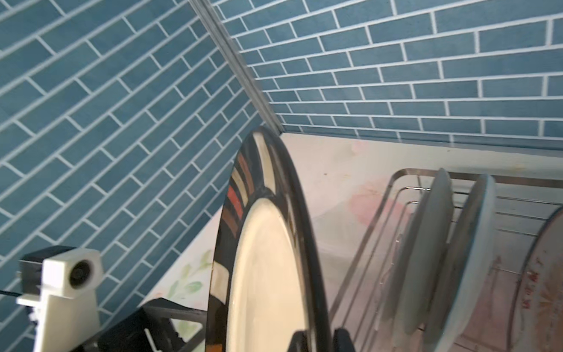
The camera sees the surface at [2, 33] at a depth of 585 mm.
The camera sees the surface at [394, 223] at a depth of 519 mm.
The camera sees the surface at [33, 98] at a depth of 620 mm.
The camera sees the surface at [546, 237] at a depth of 304 mm.
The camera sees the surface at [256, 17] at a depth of 716 mm.
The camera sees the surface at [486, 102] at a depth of 487 mm.
